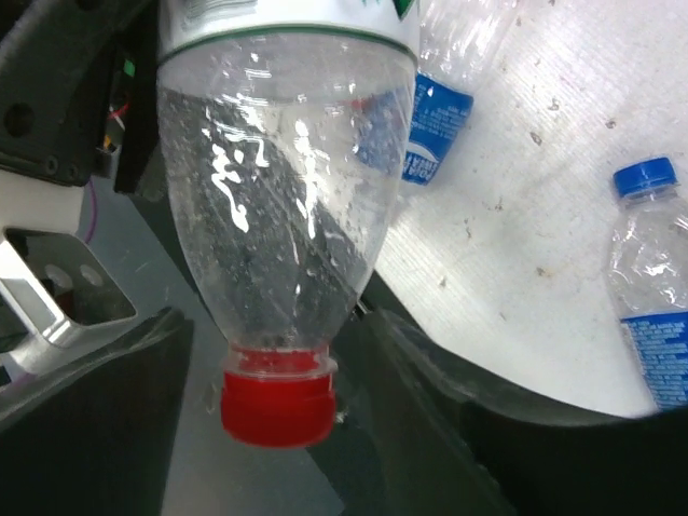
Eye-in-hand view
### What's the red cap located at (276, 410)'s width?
Something like 0.7 inches.

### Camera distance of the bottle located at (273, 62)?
Maybe 4.1 inches.

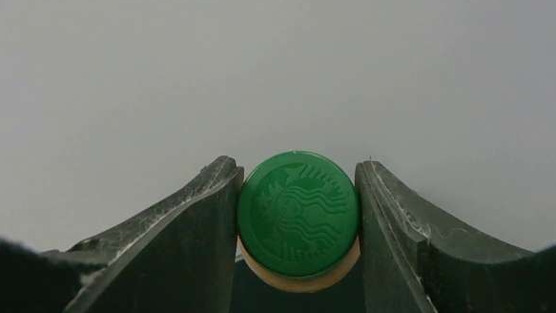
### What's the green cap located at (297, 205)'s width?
Something like 1.4 inches.

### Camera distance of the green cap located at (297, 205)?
Maybe 4.7 inches.

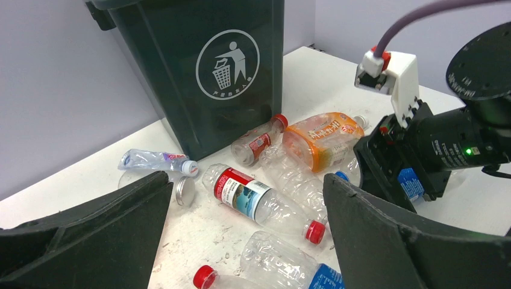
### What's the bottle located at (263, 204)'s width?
Something like 2.3 inches.

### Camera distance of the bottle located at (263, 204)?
Maybe 16.3 inches.

